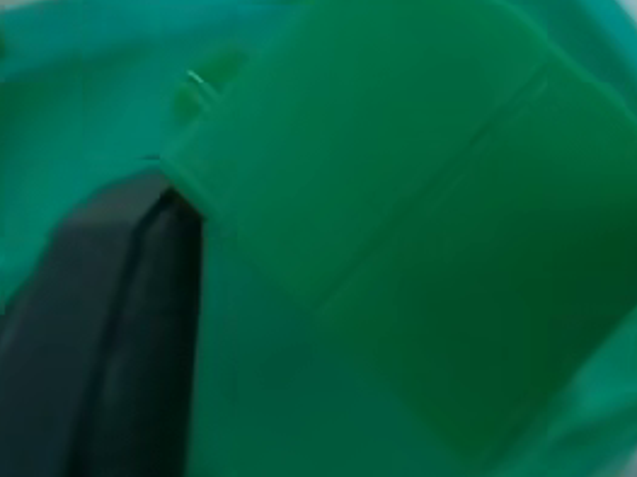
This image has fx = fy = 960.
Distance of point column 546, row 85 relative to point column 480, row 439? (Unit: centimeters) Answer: That's roughly 3.2 centimeters.
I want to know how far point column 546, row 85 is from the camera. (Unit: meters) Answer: The depth is 0.080 meters.
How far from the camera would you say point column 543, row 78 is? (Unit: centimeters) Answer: Its depth is about 8.0 centimeters.
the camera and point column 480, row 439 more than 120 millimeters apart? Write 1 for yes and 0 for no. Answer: 0
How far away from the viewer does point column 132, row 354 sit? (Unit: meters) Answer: Approximately 0.072 meters.
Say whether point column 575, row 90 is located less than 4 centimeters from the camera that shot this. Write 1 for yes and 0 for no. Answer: 0
